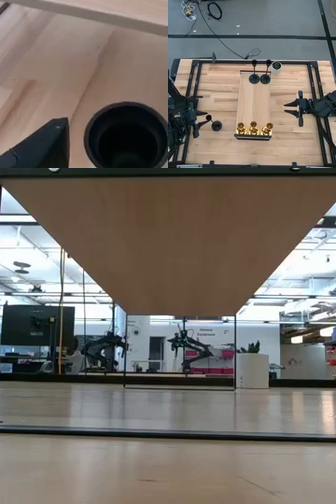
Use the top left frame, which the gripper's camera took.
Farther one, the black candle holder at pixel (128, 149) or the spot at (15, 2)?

the spot at (15, 2)

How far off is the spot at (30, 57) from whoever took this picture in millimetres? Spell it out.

four hundred forty-one millimetres

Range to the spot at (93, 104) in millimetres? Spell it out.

three hundred seventy-five millimetres

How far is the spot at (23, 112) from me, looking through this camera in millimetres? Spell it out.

three hundred seventy-four millimetres

